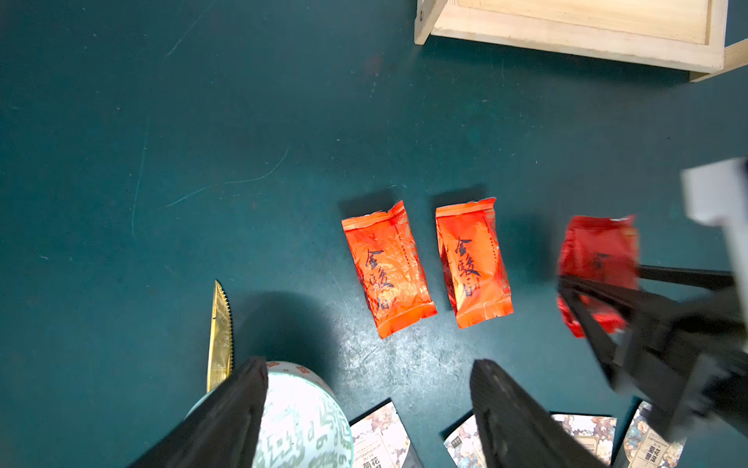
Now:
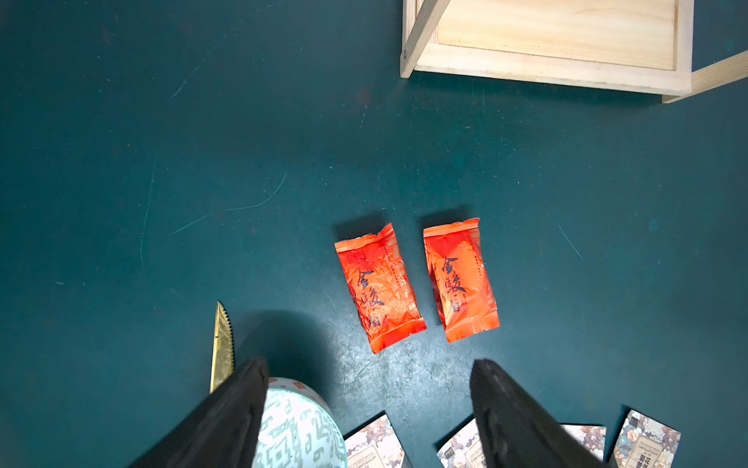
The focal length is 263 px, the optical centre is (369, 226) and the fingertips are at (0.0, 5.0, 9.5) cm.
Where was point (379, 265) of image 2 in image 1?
[389, 245]
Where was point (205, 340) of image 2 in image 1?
[202, 320]
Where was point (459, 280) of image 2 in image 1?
[472, 263]
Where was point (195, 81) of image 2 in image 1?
[191, 40]
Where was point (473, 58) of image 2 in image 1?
[494, 23]
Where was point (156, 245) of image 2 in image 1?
[148, 219]
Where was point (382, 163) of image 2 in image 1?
[393, 138]
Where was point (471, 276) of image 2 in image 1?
[485, 259]
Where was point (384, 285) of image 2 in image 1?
[394, 266]
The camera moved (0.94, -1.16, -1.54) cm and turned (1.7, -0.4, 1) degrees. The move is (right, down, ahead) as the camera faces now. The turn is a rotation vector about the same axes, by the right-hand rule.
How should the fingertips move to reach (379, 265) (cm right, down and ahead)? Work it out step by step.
In image 1: (389, 245)
Lens distortion: small
With the camera's turn undone = (389, 245) rotated by (-1.7, 0.4, -1) degrees = (391, 253)
Shift in x = 391 - 379 = 12 px
Pixels from centre = 391 - 369 = 22 px
Depth = (focal length × move right - pixels from centre × move ahead) / shift = (263 × 0.94 - 22 × (-1.54)) / 12 = (247.22 - (-33.88)) / 12 = 281.1 / 12 = 23.4 cm
Right of the camera ≈ 0.8 cm
Down from the camera ≈ 3.3 cm
From the fingertips = (right, down, depth) - fingertips = (0.8, 3.3, 23.4) - (0.0, 5.0, 9.5) = (0.8, -1.7, 13.9) cm
Between the fingers? no
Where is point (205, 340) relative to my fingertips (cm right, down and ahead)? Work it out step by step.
In image 1: (202, 320)
Lens distortion: small
With the camera's turn undone = (202, 320) rotated by (-1.7, 0.4, -1) degrees = (204, 331)
Shift in y = 331 - 340 = -9 px, too small to triangulate
Depth ≈ 23.2 cm
Right of the camera ≈ -14.5 cm
Down from the camera ≈ 9.5 cm
From the fingertips = (right, down, depth) - fingertips = (-14.5, 9.5, 23.2) - (0.0, 5.0, 9.5) = (-14.5, 4.5, 13.7) cm
Between the fingers? no
